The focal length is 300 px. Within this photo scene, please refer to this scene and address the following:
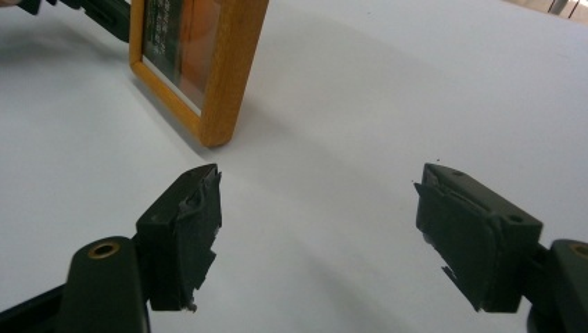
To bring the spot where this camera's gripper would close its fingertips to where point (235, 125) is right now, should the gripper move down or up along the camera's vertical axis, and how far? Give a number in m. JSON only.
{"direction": "up", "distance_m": 0.033}

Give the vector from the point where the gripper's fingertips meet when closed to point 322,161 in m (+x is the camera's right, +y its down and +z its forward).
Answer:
(0.010, -0.010, 0.086)

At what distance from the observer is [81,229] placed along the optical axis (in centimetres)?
16.8

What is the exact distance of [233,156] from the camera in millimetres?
201

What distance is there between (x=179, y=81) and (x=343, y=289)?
0.166m

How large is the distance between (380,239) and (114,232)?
14.8 cm

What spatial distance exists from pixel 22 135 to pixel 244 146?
159 millimetres

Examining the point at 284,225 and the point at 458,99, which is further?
the point at 458,99

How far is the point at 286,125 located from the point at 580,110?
229 mm

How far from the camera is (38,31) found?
0.296 metres

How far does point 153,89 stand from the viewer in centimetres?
22.3

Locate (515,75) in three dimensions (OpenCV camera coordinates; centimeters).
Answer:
(19.2, -7.9, 25.9)

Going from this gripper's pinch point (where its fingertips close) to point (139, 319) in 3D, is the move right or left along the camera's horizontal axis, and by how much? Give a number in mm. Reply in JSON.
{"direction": "left", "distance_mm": 34}

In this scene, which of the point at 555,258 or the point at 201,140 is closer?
the point at 555,258

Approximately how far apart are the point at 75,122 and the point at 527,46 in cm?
40.2

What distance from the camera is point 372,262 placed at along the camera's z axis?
0.157 metres

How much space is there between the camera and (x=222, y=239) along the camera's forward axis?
0.541 feet

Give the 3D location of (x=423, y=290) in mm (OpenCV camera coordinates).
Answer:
(65, 62, 149)

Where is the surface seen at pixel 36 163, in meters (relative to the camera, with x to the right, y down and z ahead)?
(-0.169, -0.002, 0.197)

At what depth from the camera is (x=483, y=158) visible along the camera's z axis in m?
0.201

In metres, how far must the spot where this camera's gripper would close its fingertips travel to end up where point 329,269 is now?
0.064

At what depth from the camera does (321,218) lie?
0.173 meters

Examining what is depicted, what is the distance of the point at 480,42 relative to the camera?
0.292 m

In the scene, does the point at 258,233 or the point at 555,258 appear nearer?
the point at 555,258

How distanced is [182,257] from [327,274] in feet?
0.327

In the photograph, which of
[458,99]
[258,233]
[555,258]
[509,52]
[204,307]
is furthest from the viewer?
[509,52]

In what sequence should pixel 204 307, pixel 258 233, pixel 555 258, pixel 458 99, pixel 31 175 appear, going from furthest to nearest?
pixel 458 99
pixel 31 175
pixel 258 233
pixel 204 307
pixel 555 258
